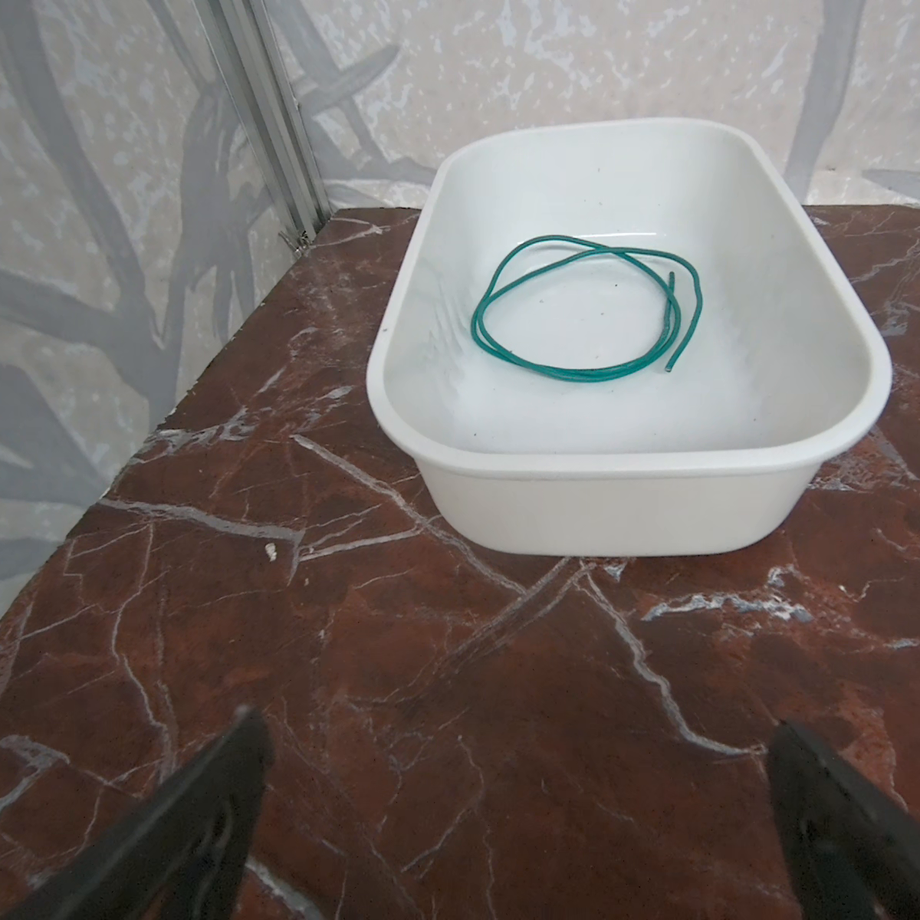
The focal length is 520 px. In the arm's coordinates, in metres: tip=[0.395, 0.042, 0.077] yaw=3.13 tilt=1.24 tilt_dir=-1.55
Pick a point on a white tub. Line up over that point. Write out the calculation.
White tub: at (647, 464)
Where the gripper would land: (531, 838)
Error right in the image ~ 0.037 m
Error up in the image ~ 0.066 m
Image right, in the arm's axes = (cos(yaw), sin(yaw)) = (cos(3.13), sin(3.13)) = (-1.000, 0.012)
Image up, in the arm's axes = (-sin(yaw), cos(yaw)) = (-0.012, -1.000)
Move = error right * image right + error up * image up = 0.037 * (-1.000, 0.012) + 0.066 * (-0.012, -1.000) = (-0.038, -0.066) m
Target = tip + move = (0.395, 0.042) + (-0.038, -0.066) = (0.357, -0.024) m
Length of the move = sqrt((-0.038)**2 + (-0.066)**2) = 0.076 m
Lined up to begin with (within 0.02 m)? 0.076 >= 0.02, so no
